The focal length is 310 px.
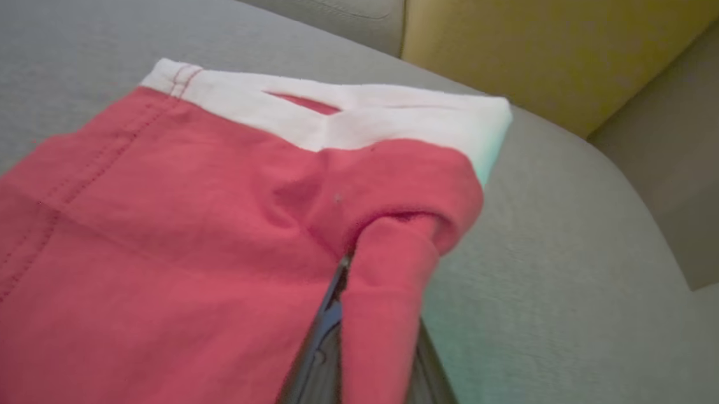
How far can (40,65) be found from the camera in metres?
0.179

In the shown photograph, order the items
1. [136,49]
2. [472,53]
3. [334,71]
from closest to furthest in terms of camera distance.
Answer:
[136,49], [334,71], [472,53]

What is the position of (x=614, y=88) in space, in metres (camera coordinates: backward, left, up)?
(-0.362, -0.299, 0.134)

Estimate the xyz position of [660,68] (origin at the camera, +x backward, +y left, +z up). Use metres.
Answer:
(-0.336, -0.334, 0.149)

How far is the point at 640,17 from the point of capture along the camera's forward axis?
303mm

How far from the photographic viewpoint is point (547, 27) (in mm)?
327

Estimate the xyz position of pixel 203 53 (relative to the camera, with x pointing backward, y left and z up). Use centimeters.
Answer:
(-23.6, 11.5, 11.0)

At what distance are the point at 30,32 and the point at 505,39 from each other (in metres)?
0.407

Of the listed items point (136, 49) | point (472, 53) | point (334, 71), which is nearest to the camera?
point (136, 49)

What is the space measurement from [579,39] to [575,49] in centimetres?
1.1

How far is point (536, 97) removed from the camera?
386 millimetres

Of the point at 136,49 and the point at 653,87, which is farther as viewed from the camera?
the point at 653,87

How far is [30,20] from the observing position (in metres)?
0.201

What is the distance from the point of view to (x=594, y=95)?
1.226 ft

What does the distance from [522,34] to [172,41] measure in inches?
13.24

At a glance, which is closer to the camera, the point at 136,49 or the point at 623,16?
the point at 136,49

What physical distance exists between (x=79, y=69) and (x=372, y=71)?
212 mm

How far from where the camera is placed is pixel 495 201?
242mm

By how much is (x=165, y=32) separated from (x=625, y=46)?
44.0 centimetres

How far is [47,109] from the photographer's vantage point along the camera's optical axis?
0.531 ft

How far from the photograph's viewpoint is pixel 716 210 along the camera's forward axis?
0.297 meters

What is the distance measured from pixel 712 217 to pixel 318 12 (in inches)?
20.77
